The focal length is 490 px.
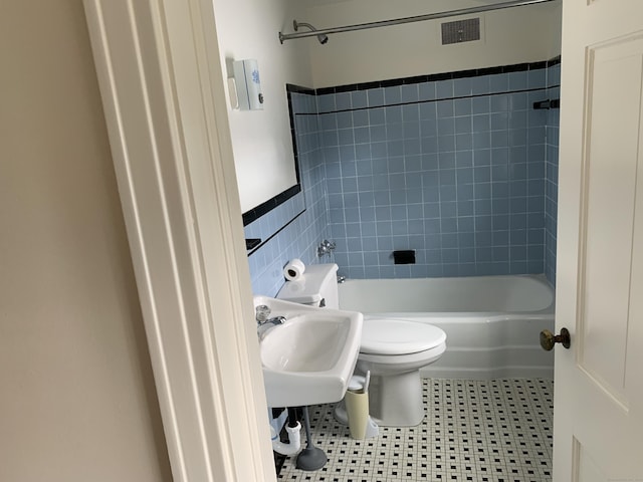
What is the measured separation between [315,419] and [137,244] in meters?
2.21

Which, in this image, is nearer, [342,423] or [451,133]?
[342,423]

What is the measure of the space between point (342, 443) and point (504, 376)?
3.55ft

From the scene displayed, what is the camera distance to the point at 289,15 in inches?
113

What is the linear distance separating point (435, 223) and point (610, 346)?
244 centimetres

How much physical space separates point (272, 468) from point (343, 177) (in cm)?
284

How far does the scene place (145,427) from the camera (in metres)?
0.67

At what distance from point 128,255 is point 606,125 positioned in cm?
92

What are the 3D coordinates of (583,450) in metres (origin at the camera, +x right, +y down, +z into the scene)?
(0.64, 0.51, 1.19)

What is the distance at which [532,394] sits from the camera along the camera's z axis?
2.63 meters

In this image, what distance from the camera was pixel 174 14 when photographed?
545 millimetres

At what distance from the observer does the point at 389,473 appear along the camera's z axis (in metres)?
2.12

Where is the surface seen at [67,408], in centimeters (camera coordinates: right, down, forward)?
(-36, 24, 69)

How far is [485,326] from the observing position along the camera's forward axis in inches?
109

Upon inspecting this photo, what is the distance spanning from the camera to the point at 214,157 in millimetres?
613

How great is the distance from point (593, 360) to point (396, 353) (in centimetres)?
128

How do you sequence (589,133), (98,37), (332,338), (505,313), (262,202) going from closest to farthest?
(98,37) < (589,133) < (332,338) < (262,202) < (505,313)

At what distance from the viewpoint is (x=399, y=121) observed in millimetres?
3297

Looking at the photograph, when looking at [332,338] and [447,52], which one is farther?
[447,52]

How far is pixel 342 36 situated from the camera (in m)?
3.26

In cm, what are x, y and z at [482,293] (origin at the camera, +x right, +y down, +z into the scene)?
(114, 37, 344)

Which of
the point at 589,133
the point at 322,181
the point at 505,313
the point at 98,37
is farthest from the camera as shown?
the point at 322,181

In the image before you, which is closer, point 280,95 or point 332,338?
point 332,338
